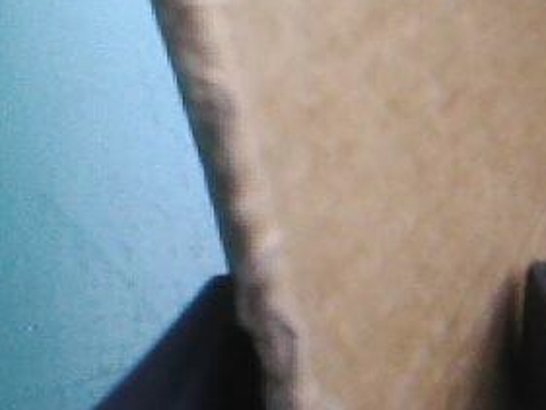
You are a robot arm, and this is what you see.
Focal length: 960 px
How much farther from the viewer is the surface at (117, 53) than the surface at (257, 409)? Round it. Reply in plain English.
Something like 32 cm.
How much farther from the viewer is the surface at (6, 331) than the surface at (255, 391)? Round it. Reply in plain English.
Something like 27 cm.
How much farther from the viewer is the surface at (18, 175) than the surface at (197, 327)? Round it. Reply in plain English.
Something like 30 cm.
Any idea how far the surface at (197, 327) is from the surface at (6, 331)? Round it. Reply in plain English.
Close to 29 cm.
Depth to the surface at (199, 201), please. Round it. Reply in plain English.
Around 41 cm.
In three-dimensional space, how far apart are the surface at (18, 175) and the surface at (199, 201)? Round it. Reply in plain English.
About 7 cm.
How far off is the surface at (117, 53) from the surface at (255, 391)? Round it. Reply in plain English.
Around 34 cm, point to point.
